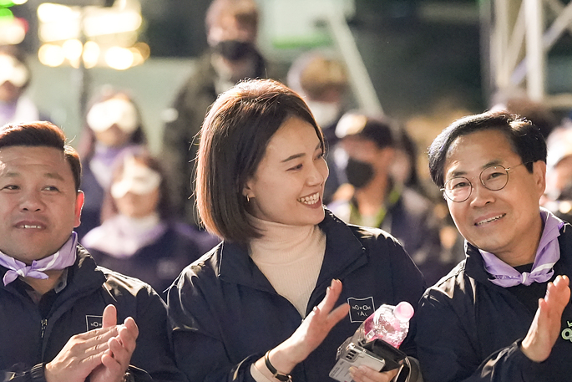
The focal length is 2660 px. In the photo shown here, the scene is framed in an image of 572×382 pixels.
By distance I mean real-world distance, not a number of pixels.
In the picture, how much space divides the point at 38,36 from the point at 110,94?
10.3 meters

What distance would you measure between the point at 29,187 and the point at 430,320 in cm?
107

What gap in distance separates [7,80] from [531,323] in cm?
1111

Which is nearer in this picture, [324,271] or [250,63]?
[324,271]

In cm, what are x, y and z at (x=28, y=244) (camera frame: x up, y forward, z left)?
(-13, 666, 64)

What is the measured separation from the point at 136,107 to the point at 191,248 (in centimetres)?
253

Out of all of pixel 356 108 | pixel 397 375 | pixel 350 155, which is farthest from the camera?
pixel 356 108

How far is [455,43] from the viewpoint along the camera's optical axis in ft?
124

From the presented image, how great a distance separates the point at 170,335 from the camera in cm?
680

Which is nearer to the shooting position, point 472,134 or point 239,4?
point 472,134

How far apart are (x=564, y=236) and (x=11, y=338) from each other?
1401 mm

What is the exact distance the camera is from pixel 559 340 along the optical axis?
21.1 ft

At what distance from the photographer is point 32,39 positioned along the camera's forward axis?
29408 millimetres

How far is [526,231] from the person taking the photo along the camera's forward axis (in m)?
6.62

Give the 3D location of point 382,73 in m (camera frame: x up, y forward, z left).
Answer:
(1.62, 37.01, -1.33)

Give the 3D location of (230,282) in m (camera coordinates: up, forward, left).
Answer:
(-0.23, 6.74, 0.14)

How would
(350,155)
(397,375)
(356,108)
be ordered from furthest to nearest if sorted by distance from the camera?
1. (356,108)
2. (350,155)
3. (397,375)

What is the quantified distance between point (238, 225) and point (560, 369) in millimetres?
962

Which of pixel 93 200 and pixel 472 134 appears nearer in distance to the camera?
pixel 472 134

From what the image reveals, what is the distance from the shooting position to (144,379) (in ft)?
21.2

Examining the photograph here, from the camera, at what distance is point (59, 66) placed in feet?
103

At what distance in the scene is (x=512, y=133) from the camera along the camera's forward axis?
6678 millimetres

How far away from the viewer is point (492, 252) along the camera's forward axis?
6.60 m
